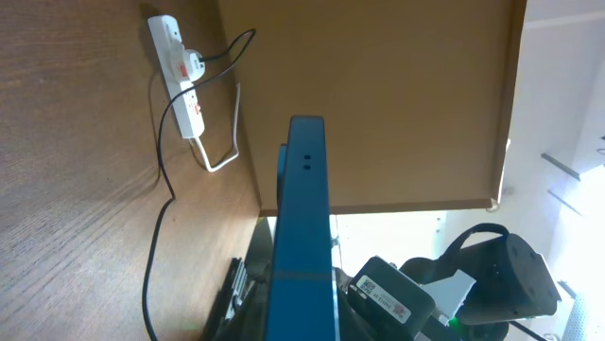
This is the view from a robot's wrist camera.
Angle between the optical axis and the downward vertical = 83 degrees
